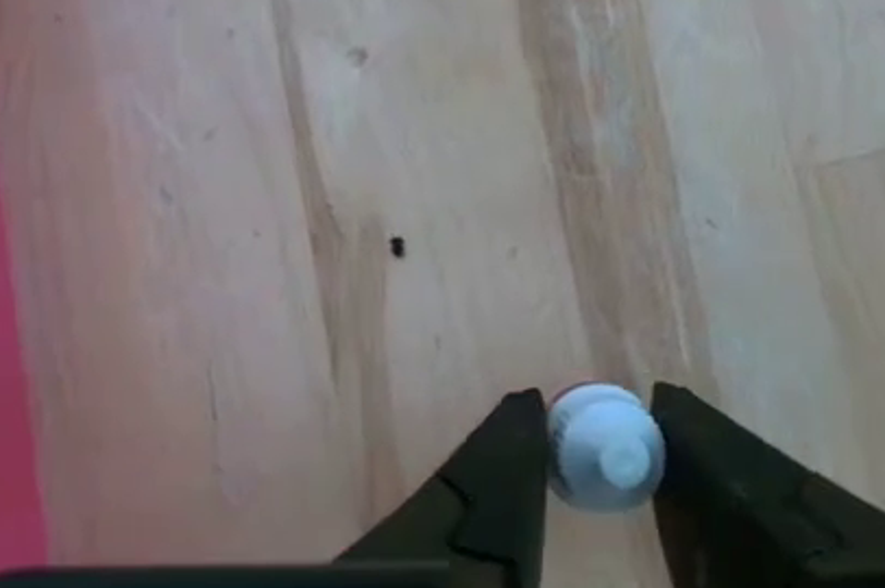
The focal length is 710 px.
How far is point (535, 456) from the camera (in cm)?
8.1
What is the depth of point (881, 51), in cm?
14.6
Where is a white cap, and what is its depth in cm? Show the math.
Pixel: (602, 445)
Edges: (605, 384), (605, 510)
Apparent size = 510 - 384 = 126 px
Real size ≈ 1.7 cm
Depth = focal length · real size / apparent size = 710 · 1.7 / 126 = 9.6 cm
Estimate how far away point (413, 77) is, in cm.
14.1
